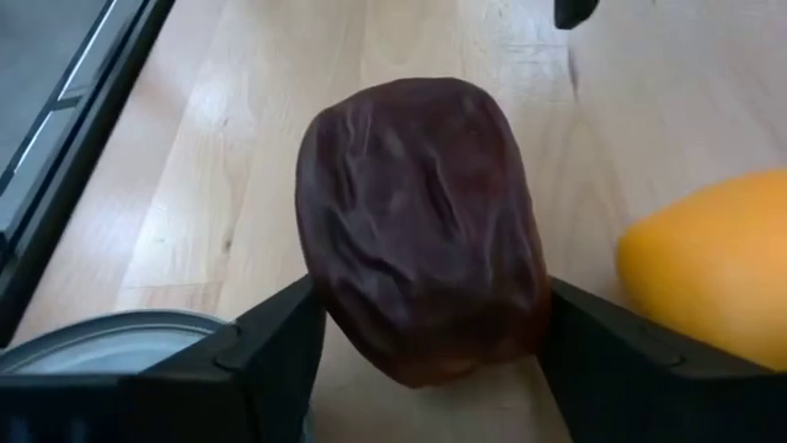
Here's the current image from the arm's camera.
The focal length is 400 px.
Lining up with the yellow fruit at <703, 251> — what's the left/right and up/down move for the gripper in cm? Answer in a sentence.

The move is 4.7 centimetres to the right and 2.4 centimetres up.

